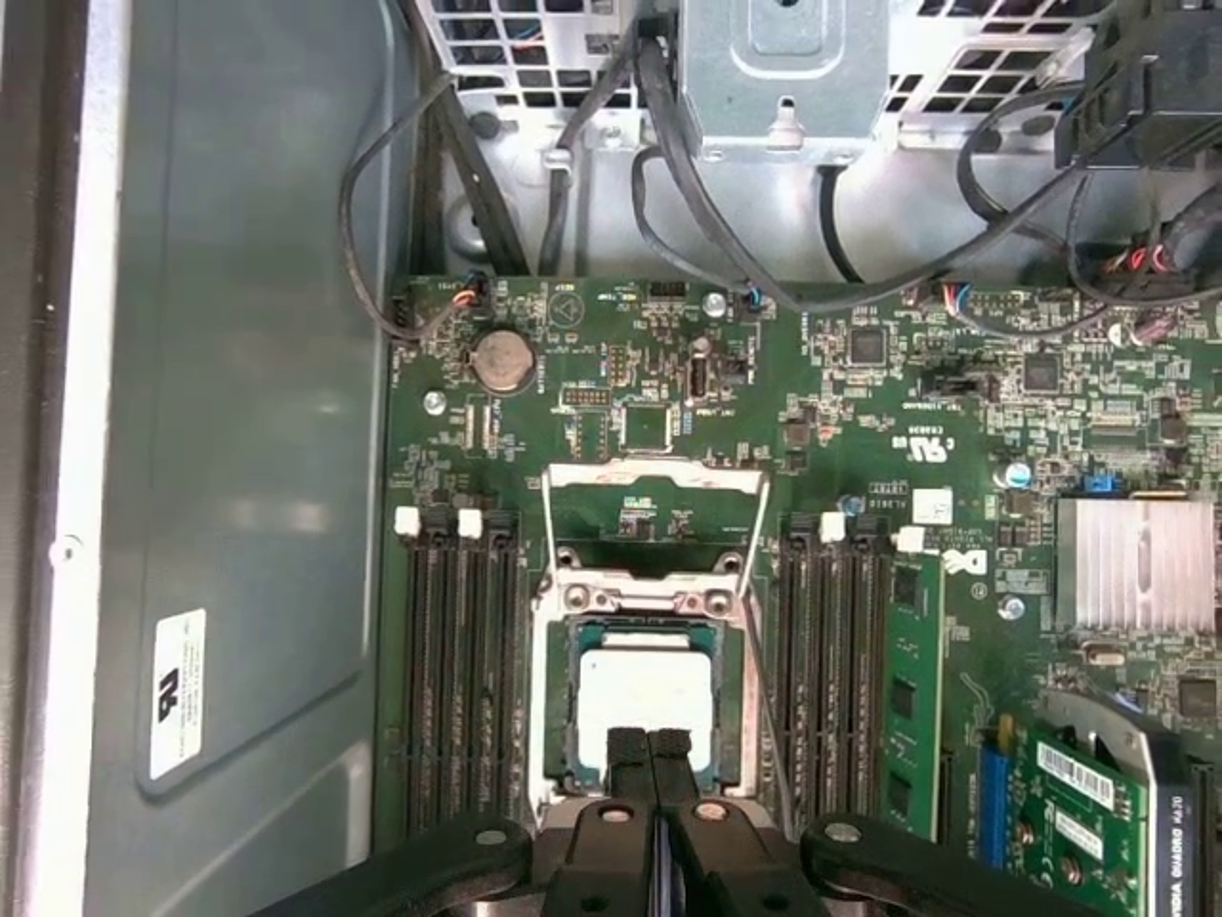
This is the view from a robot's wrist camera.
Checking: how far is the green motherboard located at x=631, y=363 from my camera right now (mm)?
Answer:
about 258 mm
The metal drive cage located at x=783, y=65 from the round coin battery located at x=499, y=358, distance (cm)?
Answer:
about 12.4 cm
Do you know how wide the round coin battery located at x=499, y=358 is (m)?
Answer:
about 0.020 m
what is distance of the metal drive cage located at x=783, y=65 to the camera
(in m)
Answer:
about 0.176 m
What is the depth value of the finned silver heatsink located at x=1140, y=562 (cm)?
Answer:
about 24.0 cm
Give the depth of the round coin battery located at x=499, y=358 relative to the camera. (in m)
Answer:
about 0.254 m
